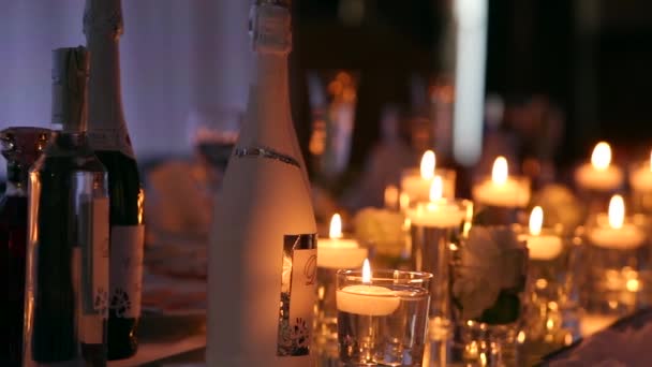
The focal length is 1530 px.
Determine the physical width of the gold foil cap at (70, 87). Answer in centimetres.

2.8 centimetres.

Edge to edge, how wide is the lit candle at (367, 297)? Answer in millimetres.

49 millimetres.

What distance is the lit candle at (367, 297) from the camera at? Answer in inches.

53.7 inches.

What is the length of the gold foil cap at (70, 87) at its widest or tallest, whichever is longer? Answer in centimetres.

6.8 centimetres.

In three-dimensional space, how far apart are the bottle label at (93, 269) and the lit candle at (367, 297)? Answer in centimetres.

25.1 centimetres.

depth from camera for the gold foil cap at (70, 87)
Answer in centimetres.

126.6 centimetres.

